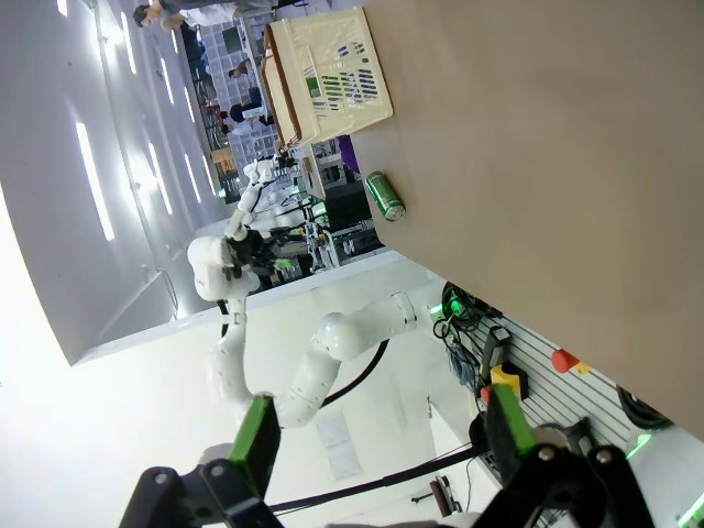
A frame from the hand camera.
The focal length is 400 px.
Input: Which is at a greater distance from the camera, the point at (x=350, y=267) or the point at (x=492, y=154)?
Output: The point at (x=350, y=267)
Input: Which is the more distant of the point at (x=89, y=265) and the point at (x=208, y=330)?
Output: The point at (x=89, y=265)
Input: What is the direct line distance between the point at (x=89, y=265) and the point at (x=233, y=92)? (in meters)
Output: 5.34 metres
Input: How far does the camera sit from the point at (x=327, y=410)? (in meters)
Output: 2.21 metres
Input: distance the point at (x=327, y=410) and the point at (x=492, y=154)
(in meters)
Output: 2.00 metres
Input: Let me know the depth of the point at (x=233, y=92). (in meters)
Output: 6.57 metres
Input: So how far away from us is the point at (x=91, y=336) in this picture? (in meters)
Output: 2.11 metres
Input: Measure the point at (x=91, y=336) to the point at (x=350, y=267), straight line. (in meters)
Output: 1.69 metres
